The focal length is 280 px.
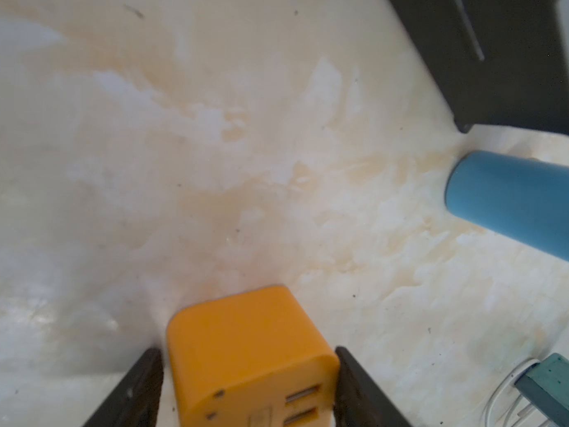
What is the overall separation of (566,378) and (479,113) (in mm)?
285

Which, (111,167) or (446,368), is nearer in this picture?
(111,167)

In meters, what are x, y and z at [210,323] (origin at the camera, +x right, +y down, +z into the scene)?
(-0.024, 0.033, 0.086)

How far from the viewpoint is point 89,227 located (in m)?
0.068

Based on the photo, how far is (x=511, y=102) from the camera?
95 mm

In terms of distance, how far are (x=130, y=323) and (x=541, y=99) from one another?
136mm

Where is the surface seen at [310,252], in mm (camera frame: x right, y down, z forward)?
(9, 14, 109)

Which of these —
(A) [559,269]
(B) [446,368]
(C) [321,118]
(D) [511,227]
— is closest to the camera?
(C) [321,118]

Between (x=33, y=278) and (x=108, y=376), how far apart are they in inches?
1.61

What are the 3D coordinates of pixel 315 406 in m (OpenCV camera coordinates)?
(0.009, 0.055, 0.087)

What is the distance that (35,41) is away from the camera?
0.051 m

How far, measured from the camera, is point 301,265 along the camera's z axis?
0.360 ft

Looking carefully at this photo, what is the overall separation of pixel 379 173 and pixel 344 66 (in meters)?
0.041

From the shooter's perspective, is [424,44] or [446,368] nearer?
[424,44]

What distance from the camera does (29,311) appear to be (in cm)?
6.7

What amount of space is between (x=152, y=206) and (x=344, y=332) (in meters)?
0.106

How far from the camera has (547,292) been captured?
0.242 m

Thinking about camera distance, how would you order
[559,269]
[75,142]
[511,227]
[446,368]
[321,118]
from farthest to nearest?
[559,269] > [446,368] > [511,227] > [321,118] > [75,142]

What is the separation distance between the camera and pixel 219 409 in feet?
0.229

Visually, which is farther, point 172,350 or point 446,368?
point 446,368

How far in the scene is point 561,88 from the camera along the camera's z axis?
3.21 inches

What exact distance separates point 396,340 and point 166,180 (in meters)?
0.148

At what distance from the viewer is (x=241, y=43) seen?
7.1cm
